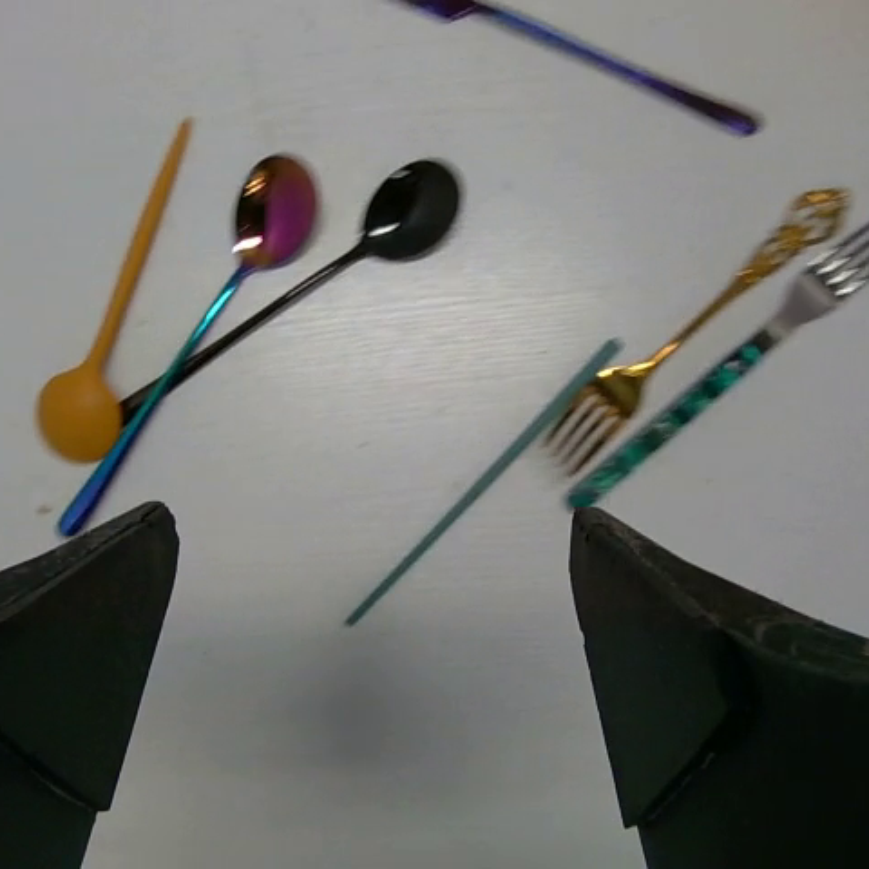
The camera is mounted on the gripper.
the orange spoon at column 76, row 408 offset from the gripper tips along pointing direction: 13.9 centimetres
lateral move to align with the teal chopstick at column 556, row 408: 8.3 centimetres right
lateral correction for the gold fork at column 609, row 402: 10.8 centimetres right
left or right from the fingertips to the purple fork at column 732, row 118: right
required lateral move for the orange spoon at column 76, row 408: left
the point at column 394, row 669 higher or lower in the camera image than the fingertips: lower
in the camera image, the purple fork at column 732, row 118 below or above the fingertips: above
